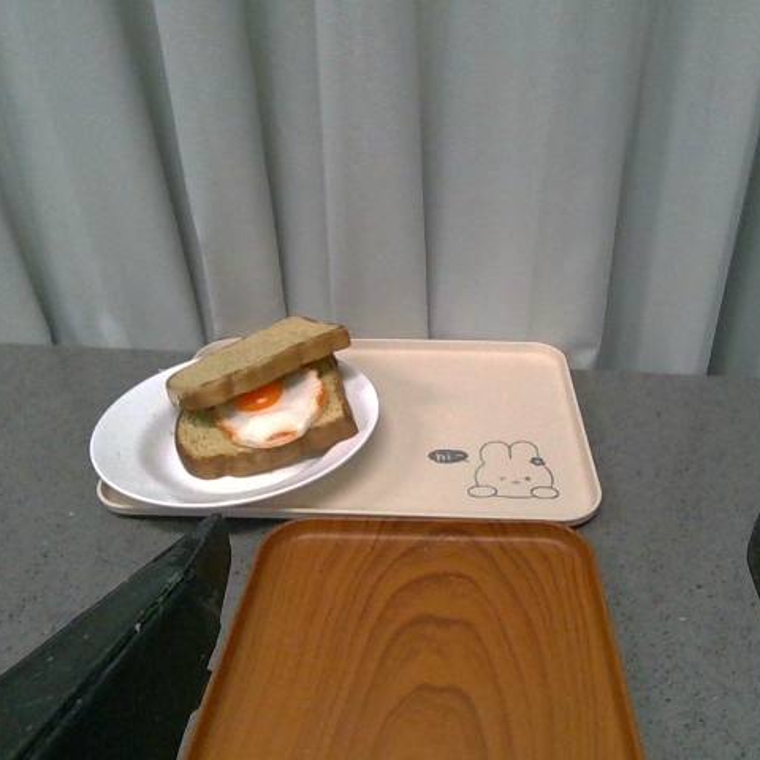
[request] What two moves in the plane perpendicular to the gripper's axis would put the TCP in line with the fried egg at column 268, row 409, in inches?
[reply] left by 5.3 in, then down by 7.7 in
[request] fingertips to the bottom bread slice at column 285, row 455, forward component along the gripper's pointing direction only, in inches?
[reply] ~12.5 in
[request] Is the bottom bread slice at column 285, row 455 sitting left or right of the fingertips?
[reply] left
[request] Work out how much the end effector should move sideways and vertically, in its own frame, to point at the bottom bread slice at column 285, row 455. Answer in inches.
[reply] left by 4.6 in, then down by 8.6 in
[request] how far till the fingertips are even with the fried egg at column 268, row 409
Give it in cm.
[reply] ~34.9 cm
